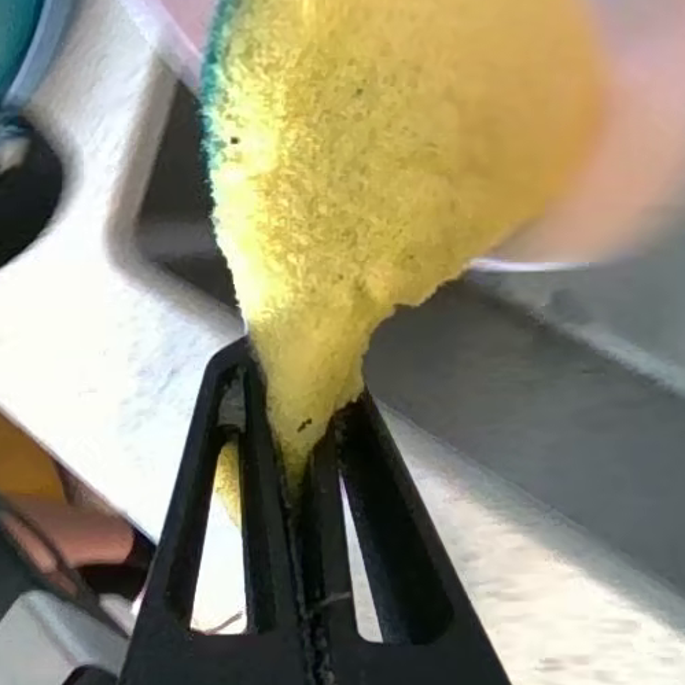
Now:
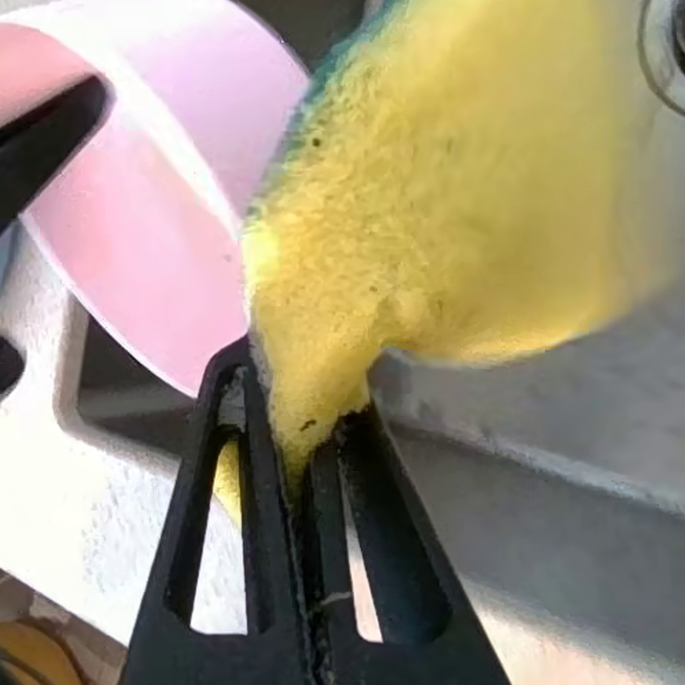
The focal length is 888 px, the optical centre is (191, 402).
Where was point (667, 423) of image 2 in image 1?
out of view
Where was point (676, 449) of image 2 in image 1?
out of view
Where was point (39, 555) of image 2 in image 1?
[62, 416]
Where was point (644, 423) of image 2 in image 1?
out of view
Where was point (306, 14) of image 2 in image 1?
out of view
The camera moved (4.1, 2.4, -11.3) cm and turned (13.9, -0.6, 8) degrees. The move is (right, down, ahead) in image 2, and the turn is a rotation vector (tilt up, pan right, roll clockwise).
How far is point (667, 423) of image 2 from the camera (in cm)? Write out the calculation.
In image 1: out of view, so can't triangulate
Depth ≈ 47.7 cm
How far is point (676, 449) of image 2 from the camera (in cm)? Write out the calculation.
In image 1: out of view, so can't triangulate
Depth ≈ 47.3 cm
